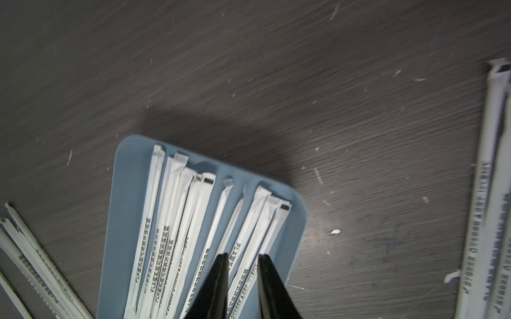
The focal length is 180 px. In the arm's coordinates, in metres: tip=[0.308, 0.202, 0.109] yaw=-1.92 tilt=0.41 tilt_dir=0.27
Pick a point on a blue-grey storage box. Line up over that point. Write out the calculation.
Blue-grey storage box: at (134, 153)
Where the gripper would land: (271, 201)
Error right in the image ≈ -0.135 m
Error up in the image ≈ 0.044 m
Image right, in the arm's axes = (cos(yaw), sin(yaw)) = (cos(-1.92), sin(-1.92)) = (-0.342, -0.940)
Image up, in the arm's axes = (-sin(yaw), cos(yaw)) = (0.940, -0.342)
Move = error right × image right + error up × image up = -0.135 × (-0.342, -0.940) + 0.044 × (0.940, -0.342) = (0.088, 0.112) m
New position = tip + move = (0.308, 0.202) + (0.088, 0.112) = (0.396, 0.314) m
Distance to move = √(0.088² + 0.112²) = 0.142 m
Lined up to begin with (within 0.02 m)? 0.142 ≥ 0.02, so no
